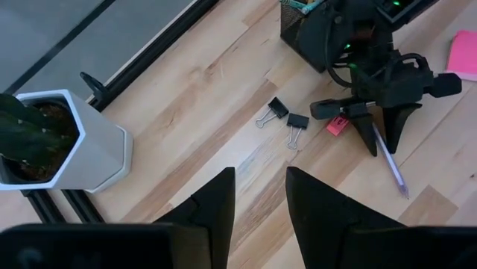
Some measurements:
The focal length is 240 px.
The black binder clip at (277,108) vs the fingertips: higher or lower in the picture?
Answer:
In the picture, the black binder clip at (277,108) appears higher than the fingertips.
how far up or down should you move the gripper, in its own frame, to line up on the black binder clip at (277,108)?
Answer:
The gripper's vertical error to the black binder clip at (277,108), expressed in its own frame, is 4.0 cm down.
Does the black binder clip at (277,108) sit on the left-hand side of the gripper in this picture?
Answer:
Nope
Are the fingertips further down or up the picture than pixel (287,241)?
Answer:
The fingertips are further up in the picture.
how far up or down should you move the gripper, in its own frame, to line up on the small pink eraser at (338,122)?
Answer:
The gripper's vertical error to the small pink eraser at (338,122), expressed in its own frame, is 5.7 cm down.
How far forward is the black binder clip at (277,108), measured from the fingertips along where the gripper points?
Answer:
Projected onto the approach axis, the distance from the fingertips to the black binder clip at (277,108) comes to 30.4 cm.
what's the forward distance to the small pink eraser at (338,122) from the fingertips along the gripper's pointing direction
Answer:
The forward distance from the fingertips along the gripper's axis to the small pink eraser at (338,122) is 27.8 cm.
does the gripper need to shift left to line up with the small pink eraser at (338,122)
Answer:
Nope
